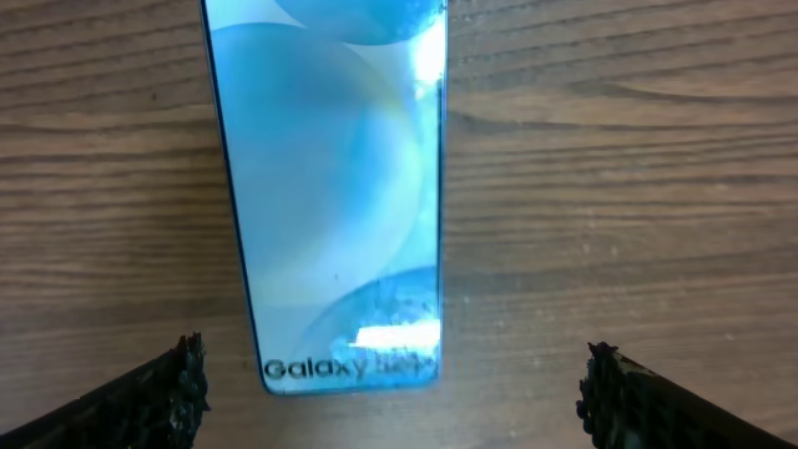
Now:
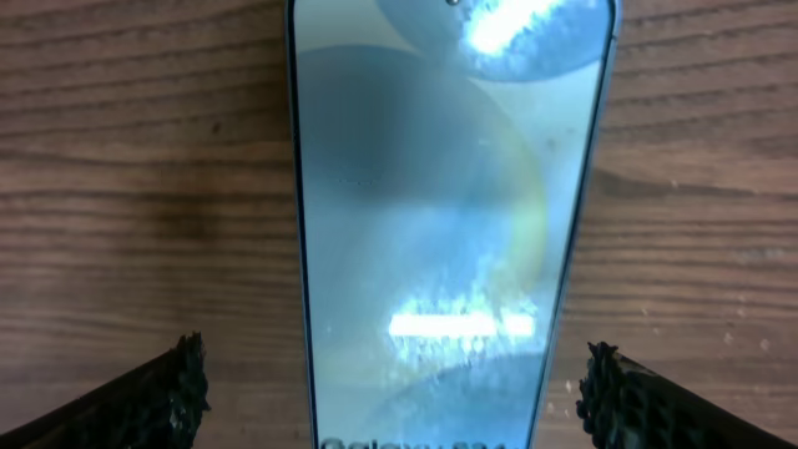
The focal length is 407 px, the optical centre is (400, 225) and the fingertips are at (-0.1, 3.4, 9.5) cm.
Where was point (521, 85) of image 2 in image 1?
[384, 47]
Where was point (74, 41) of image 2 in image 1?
[32, 31]
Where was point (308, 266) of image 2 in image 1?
[237, 205]
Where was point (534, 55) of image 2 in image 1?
[389, 23]
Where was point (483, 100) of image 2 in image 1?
[358, 61]
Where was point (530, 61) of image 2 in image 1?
[387, 28]
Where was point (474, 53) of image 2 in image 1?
[346, 25]
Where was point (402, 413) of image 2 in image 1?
[330, 329]
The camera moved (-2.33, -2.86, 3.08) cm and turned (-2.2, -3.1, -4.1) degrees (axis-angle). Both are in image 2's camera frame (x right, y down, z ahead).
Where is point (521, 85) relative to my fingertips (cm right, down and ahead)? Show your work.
Match in image 1: (384, 47)
Lens distortion: small
Without the rotation = (384, 47) rotated by (2.2, 3.1, 4.1) degrees = (419, 28)
Shift in x = 419 - 521 = -102 px
Pixels from centre = 419 - 400 = 19 px
Depth = (focal length * move right - pixels from centre * move ahead) / shift = (407 * (-2.33) - 19 * 3.08) / (-102) = (-948.31 - 58.52) / (-102) = -1006.83 / (-102) = 9.9 cm
Right of the camera = (x - centre x) * depth / focal length = (521 - 400) * 9.9 / 407 = 2.9 cm
Down from the camera = (y - centre y) * depth / focal length = (85 - 225) * 9.9 / 407 = -3.4 cm
From the fingertips = (right, down, depth) - fingertips = (2.9, -3.4, 9.9) - (-0.1, 3.4, 9.5) = (3.0, -6.8, 0.4) cm
Between the fingers? no
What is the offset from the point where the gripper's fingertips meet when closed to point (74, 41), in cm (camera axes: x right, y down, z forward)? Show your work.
Match in image 1: (32, 31)
Lens distortion: small
Without the rotation = (32, 31) rotated by (2.2, 3.1, 4.1) degrees = (78, -4)
Shift in y = -4 - 41 = -45 px
Pixels from centre = -4 - 225 = -229 px
Depth = (focal length * move down - pixels from centre * move ahead) / shift = (407 * (-2.86) - (-229) * 3.08) / (-45) = (-1164.02 - (-705.32)) / (-45) = -458.7 / (-45) = 10.2 cm
Right of the camera = (x - centre x) * depth / focal length = (74 - 400) * 10.2 / 407 = -8.2 cm
Down from the camera = (y - centre y) * depth / focal length = (41 - 225) * 10.2 / 407 = -4.6 cm
From the fingertips = (right, down, depth) - fingertips = (-8.2, -4.6, 10.2) - (-0.1, 3.4, 9.5) = (-8.1, -8.0, 0.7) cm
Between the fingers? no
